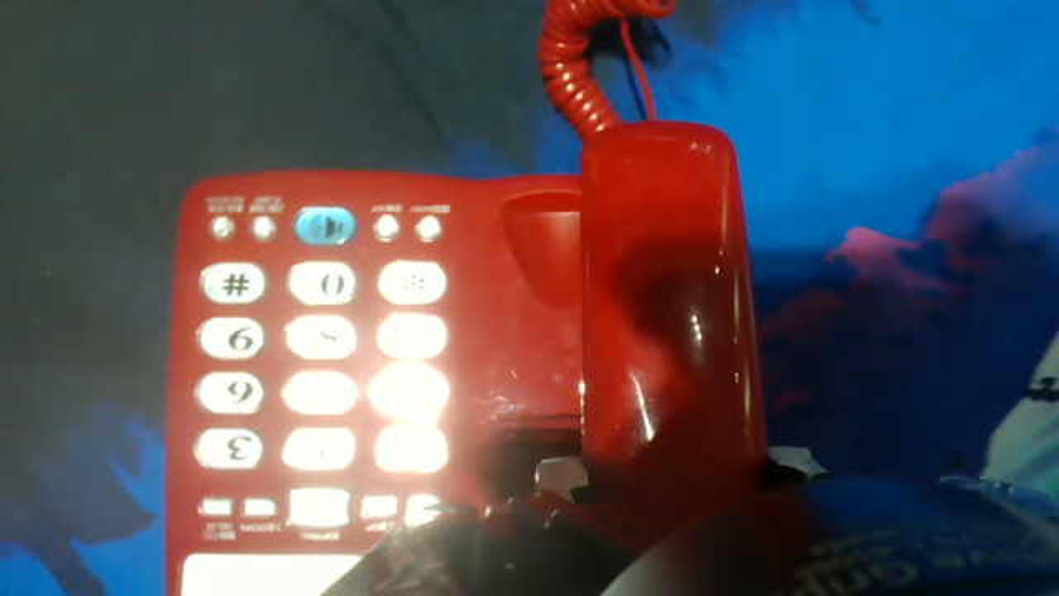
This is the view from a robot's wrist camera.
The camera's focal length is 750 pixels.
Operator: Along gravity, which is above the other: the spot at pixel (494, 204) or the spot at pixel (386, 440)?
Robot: It's the spot at pixel (386, 440).
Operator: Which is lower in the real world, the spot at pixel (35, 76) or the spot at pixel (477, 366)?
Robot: The spot at pixel (35, 76) is lower.
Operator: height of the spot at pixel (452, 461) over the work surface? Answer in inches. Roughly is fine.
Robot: Its height is 2 in.
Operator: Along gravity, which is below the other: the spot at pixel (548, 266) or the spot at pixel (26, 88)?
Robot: It's the spot at pixel (26, 88).
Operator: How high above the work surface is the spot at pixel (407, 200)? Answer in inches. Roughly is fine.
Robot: It's 1 in up.
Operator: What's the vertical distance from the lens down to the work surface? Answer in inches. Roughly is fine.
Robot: The camera is at 11 in.
